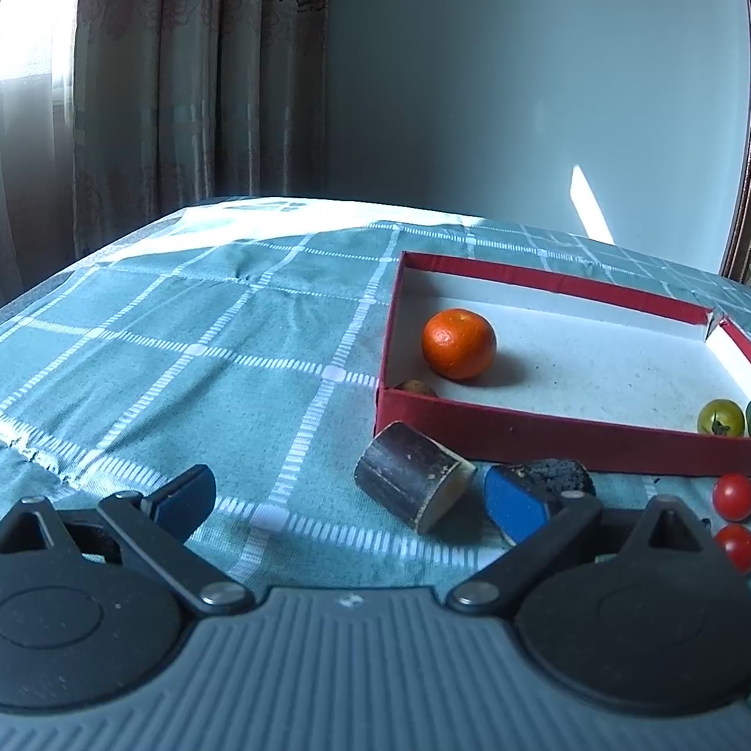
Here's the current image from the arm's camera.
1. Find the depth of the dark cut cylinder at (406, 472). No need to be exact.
15 cm
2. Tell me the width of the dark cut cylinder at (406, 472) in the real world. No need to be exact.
4 cm
